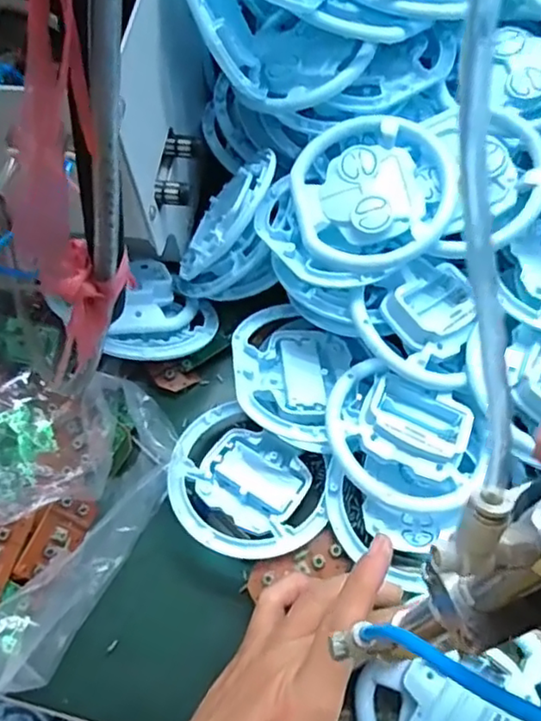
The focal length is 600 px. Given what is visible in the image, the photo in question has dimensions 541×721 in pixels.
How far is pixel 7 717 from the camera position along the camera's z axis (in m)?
0.847

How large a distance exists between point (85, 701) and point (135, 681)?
2.9 centimetres

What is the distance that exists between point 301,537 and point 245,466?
2.41 inches

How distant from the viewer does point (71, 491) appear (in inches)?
15.06

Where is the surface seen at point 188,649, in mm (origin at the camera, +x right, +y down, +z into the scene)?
(-51, 180, 378)

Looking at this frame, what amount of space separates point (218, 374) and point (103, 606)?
6.61 inches

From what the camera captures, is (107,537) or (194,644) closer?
(107,537)

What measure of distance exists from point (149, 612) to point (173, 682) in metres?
0.045

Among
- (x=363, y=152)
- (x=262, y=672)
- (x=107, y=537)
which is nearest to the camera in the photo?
(x=262, y=672)

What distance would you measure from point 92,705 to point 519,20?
1.662 ft

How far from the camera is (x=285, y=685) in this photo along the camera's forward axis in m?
0.272

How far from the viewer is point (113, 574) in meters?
0.363

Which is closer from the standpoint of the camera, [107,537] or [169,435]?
[107,537]

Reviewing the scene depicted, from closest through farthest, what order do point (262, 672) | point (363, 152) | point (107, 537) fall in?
point (262, 672)
point (107, 537)
point (363, 152)

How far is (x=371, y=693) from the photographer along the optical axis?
315 millimetres

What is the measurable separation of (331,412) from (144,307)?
0.145 meters

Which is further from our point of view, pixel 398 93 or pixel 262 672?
pixel 398 93

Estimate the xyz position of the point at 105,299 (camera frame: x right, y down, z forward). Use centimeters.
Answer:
(-6.2, -2.3, 22.5)

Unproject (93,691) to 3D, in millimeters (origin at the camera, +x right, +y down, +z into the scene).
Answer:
(-102, 191, 353)

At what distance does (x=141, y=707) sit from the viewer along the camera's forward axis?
36.4 cm

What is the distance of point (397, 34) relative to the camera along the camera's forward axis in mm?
380

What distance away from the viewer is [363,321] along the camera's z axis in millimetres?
366

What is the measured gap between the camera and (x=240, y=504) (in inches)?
15.05
